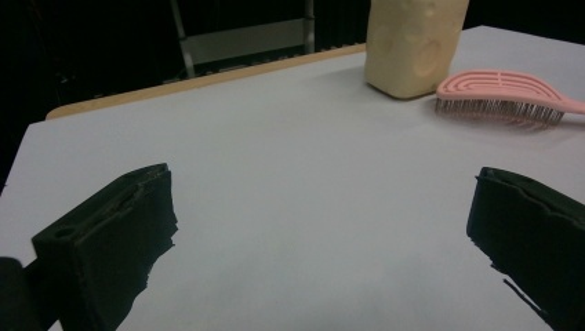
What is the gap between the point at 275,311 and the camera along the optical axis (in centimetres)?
16.0

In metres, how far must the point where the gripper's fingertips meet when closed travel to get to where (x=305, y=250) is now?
0.09

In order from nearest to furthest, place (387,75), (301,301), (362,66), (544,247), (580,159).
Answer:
(544,247)
(301,301)
(580,159)
(387,75)
(362,66)

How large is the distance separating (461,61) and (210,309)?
1.615ft

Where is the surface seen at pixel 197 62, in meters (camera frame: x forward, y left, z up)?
(1.643, 0.514, 0.566)

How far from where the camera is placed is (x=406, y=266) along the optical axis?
17.9 centimetres

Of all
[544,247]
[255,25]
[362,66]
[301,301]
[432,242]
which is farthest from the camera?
[255,25]

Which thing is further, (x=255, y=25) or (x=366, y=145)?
(x=255, y=25)

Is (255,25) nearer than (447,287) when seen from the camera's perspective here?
No

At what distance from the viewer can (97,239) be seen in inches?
2.32

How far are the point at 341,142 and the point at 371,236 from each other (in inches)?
4.51

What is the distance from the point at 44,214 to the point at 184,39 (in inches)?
59.78

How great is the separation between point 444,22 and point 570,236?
0.31m

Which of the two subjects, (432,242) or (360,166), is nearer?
(432,242)

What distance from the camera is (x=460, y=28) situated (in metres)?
0.32

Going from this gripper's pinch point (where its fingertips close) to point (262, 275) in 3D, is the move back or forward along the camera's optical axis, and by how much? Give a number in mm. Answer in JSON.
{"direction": "forward", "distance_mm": 65}

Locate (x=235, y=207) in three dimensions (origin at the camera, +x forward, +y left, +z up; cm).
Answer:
(22.3, 4.2, -3.2)

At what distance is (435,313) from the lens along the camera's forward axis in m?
0.16

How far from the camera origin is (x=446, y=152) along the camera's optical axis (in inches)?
10.69

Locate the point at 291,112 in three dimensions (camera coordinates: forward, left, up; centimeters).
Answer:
(34.4, -0.1, 6.1)

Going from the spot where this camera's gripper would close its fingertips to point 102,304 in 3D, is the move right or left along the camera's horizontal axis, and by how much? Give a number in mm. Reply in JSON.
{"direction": "left", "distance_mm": 49}

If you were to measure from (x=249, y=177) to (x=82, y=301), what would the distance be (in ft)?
0.64

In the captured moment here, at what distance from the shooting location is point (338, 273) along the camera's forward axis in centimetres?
17.7

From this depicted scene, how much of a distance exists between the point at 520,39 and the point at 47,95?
4.776 ft

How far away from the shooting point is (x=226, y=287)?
172mm

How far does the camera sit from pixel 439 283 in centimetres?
17.0

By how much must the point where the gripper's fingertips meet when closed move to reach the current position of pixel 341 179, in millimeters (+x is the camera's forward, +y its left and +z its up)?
(133, -31, -5)
